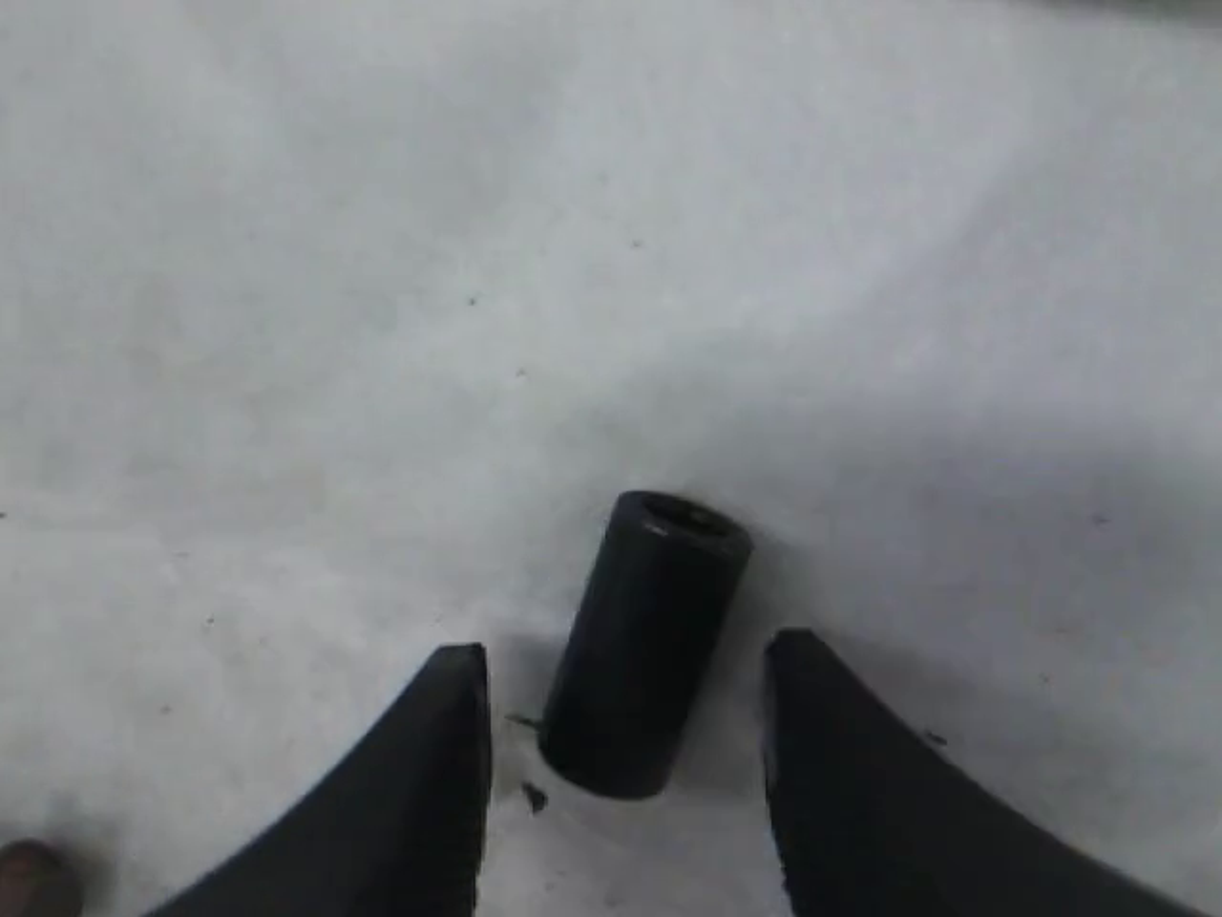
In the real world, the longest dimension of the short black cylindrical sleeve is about 38 millimetres.
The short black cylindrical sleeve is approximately 18 millimetres in width.
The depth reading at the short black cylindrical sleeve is 115 millimetres.
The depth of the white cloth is 125 millimetres.
